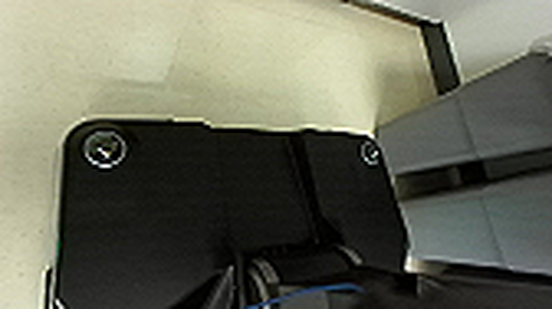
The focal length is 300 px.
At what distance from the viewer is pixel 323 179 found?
0.604 meters

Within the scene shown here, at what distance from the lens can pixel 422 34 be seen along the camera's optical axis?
1.539 metres

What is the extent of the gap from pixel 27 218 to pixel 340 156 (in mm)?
660

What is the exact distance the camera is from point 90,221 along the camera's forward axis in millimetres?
414

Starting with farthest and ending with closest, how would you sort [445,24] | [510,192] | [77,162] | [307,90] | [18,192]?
[445,24]
[307,90]
[510,192]
[18,192]
[77,162]

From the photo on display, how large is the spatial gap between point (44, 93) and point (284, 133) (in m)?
0.555

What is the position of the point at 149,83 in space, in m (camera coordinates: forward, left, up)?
(0.799, 0.339, 0.189)

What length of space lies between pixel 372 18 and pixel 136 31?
103.3cm

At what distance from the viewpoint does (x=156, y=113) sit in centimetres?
78.6

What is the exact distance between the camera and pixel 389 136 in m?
1.113

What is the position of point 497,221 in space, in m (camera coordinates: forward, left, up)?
(0.826, -0.614, -0.187)

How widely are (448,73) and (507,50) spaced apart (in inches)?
9.61

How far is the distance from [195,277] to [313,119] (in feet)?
2.365

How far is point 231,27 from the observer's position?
976mm

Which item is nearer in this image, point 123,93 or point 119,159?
point 119,159

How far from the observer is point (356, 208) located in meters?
0.618

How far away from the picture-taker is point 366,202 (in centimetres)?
64.0

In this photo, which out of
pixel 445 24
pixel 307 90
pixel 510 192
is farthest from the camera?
pixel 445 24

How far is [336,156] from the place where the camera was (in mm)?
646

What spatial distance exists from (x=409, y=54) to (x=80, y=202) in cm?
147.6

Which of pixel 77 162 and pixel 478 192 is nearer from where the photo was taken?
pixel 77 162

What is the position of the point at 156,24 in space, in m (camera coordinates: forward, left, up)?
(0.855, 0.344, 0.372)

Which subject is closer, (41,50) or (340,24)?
(41,50)
